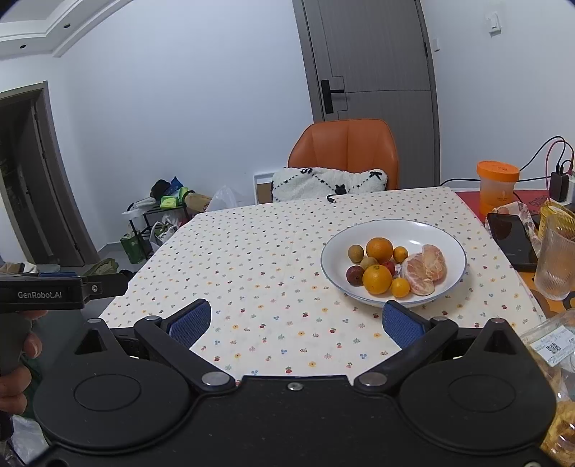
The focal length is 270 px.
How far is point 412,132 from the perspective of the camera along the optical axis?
166.1 centimetres

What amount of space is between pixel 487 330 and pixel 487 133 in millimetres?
1395

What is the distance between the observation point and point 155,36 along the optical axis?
4.713ft

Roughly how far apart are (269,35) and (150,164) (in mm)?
1392

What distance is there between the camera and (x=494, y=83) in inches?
31.65

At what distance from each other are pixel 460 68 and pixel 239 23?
146.1cm

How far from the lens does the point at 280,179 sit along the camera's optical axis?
1093 millimetres

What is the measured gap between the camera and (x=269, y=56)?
152.5 cm

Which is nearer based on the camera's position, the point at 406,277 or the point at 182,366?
the point at 182,366

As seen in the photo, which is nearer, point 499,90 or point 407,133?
point 499,90

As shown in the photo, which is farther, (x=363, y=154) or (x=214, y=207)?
(x=214, y=207)

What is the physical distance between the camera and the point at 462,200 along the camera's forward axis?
1.762 feet

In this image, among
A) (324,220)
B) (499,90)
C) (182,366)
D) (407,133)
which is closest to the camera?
(182,366)

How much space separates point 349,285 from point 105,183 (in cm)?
262.8

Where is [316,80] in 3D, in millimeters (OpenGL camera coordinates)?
(138, 1051, -1577)

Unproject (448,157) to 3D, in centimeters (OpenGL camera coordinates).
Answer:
(103.4, 54.1, -154.4)

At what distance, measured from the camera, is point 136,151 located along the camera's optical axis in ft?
6.28

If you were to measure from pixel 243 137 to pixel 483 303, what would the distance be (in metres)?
1.85

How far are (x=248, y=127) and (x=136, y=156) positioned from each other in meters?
1.04

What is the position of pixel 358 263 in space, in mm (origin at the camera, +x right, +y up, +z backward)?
(97, -40, -403)

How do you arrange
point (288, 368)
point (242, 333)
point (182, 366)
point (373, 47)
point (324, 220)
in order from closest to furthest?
point (182, 366)
point (288, 368)
point (242, 333)
point (324, 220)
point (373, 47)

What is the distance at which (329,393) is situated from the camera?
5.2cm

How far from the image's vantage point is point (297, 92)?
5.377 ft
